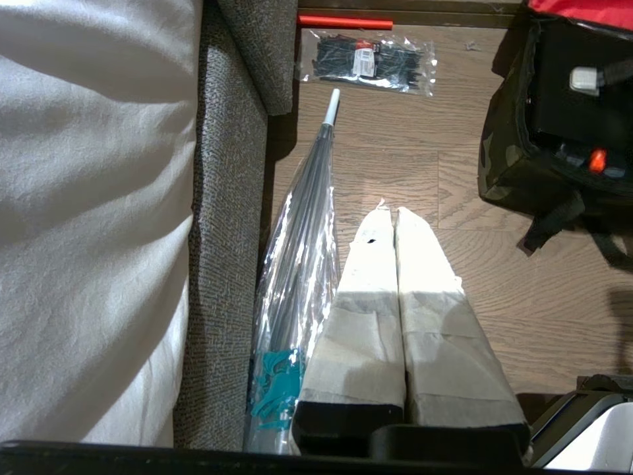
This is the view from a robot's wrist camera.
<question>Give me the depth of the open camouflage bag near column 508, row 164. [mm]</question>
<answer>549 mm</answer>
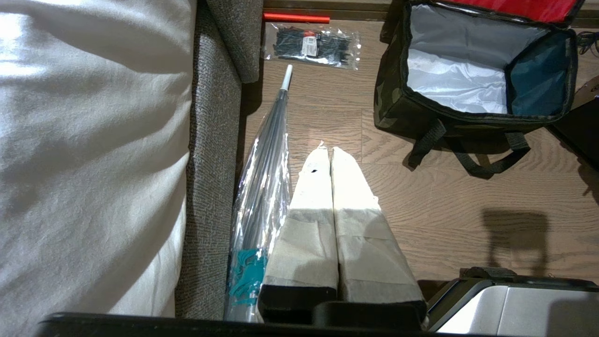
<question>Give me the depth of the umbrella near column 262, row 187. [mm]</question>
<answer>635 mm</answer>
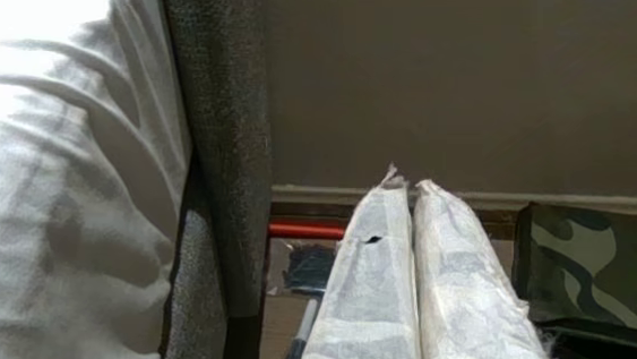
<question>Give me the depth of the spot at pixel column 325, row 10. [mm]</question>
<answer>841 mm</answer>
